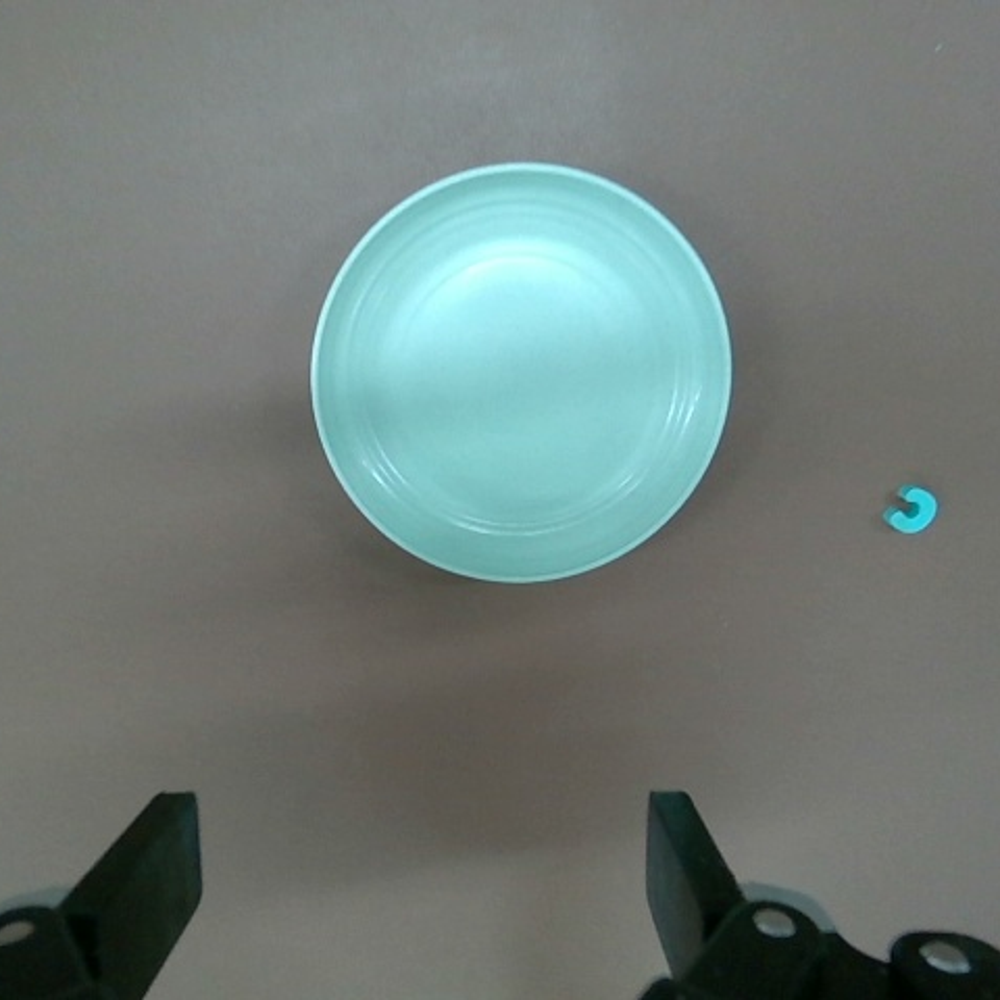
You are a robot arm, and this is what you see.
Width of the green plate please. approximately 0.196 metres
